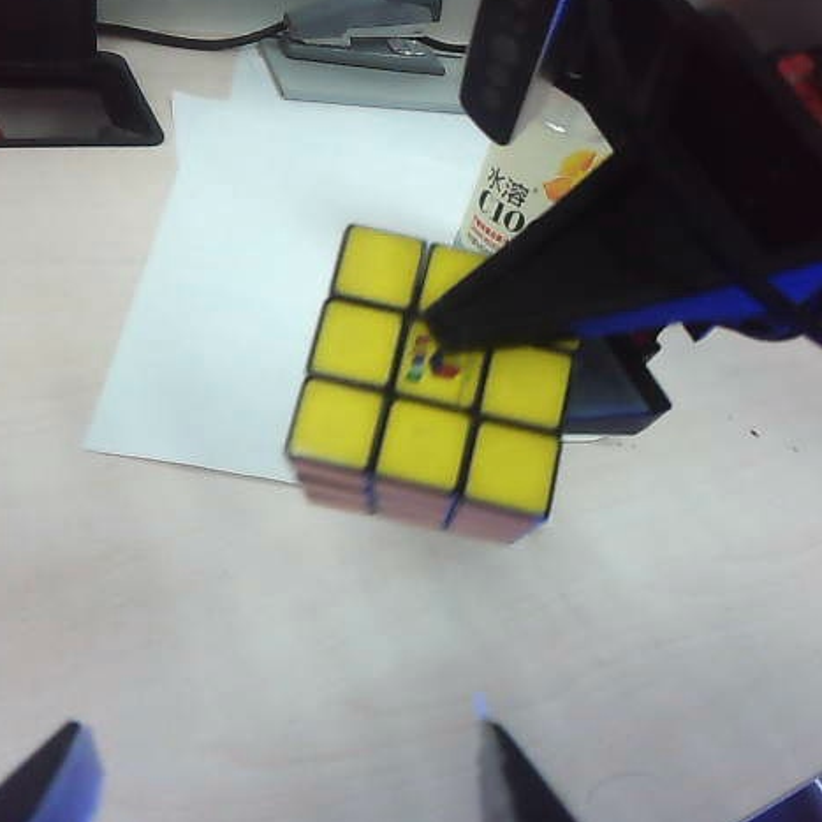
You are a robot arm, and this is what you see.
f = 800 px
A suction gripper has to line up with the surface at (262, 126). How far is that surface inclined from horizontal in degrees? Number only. 1
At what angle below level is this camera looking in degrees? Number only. 44
